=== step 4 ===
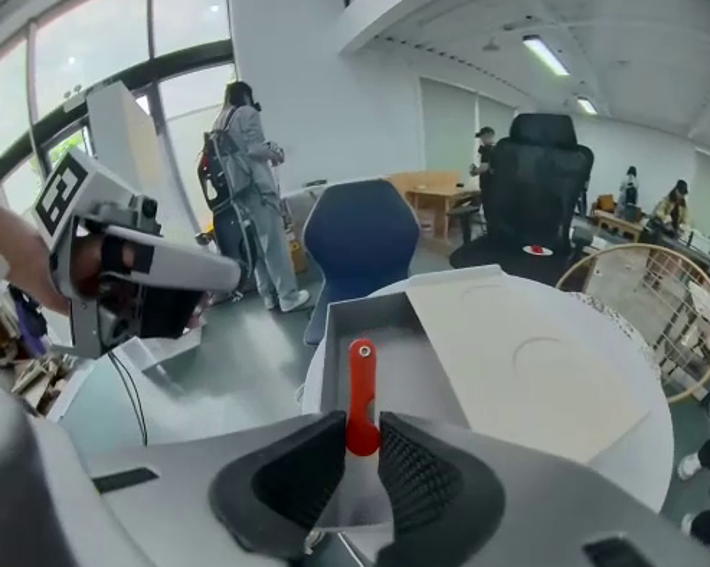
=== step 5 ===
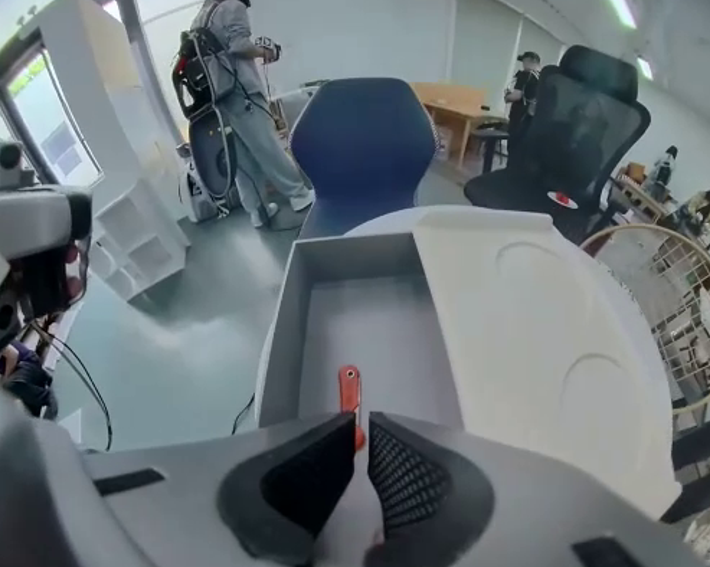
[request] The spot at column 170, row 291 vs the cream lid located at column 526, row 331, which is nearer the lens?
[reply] the cream lid located at column 526, row 331
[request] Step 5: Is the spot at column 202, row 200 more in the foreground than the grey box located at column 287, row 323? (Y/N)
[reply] N
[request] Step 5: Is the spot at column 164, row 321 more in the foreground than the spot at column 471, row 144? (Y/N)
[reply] Y
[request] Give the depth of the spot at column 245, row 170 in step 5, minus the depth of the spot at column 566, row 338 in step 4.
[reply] 3.5 feet
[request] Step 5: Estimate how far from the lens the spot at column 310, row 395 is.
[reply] about 0.5 feet
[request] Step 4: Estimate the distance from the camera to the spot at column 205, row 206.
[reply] about 8.0 feet
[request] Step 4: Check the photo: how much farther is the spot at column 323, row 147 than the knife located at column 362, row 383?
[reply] about 7.7 feet
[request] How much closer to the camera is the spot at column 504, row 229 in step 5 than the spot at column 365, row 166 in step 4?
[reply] 8.5 feet
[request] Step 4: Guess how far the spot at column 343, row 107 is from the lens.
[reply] about 7.7 feet
